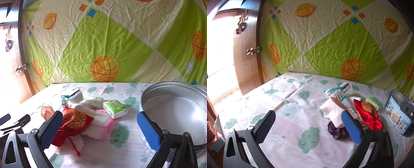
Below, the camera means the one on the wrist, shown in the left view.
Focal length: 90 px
(1) How much distance separates the camera from the surface at x=99, y=89 (millimeters)? Number only.
Solution: 450
(2) Determine whether the red drawstring pouch @ x=74, y=121 is positioned at a distance of less than 73 mm from the camera. Write 1 for yes and 0 for no.
Solution: 0
(3) Is the surface at x=103, y=140 at a shallower depth than the surface at x=151, y=102? Write 1 for yes and 0 for no.
Solution: 1
